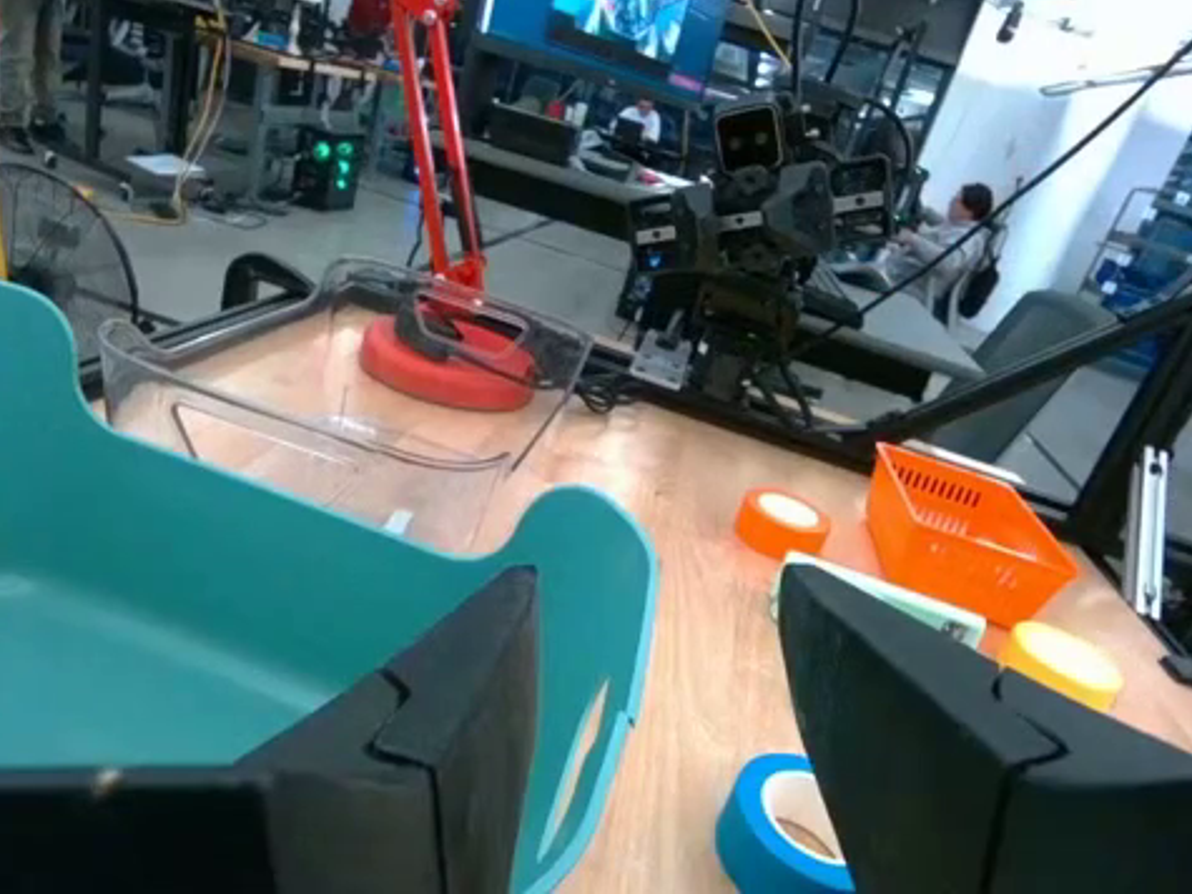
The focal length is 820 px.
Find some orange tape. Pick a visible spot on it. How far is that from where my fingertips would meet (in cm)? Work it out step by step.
Where the fingertips would meet: pixel (656, 592), depth ≈ 11.0 cm
Orange tape: pixel (784, 526), depth ≈ 53.0 cm
Forward = object depth − fingertip depth = 53.0 − 11.0 = 42.0 cm
Right of the fingertips ≈ 12.2 cm
Down from the fingertips ≈ 3.1 cm
Distance = √(forward² + right² + down²) = √(42.0² + 12.2² + 3.1²) = 43.8 cm
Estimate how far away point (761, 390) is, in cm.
76.6
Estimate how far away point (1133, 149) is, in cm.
392.6
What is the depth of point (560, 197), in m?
1.05
